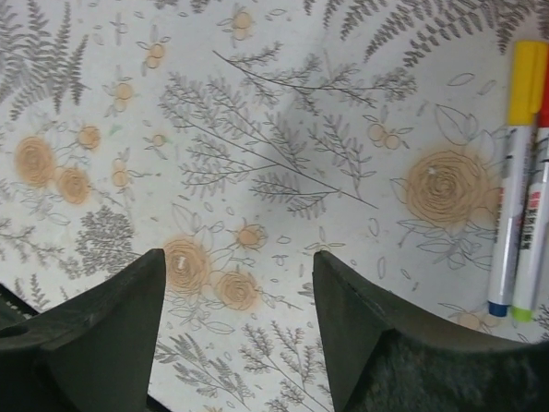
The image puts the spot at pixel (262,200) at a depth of 255 mm.
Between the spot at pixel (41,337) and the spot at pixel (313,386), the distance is 228 mm.
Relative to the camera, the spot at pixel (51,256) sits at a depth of 305 mm.
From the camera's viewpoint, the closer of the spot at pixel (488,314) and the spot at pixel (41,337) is the spot at pixel (41,337).
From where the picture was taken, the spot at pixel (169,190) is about 271 mm away.
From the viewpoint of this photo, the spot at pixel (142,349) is 111 mm away.
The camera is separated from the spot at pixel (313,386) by 263 mm.
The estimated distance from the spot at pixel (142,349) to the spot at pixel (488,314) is 198 mm.
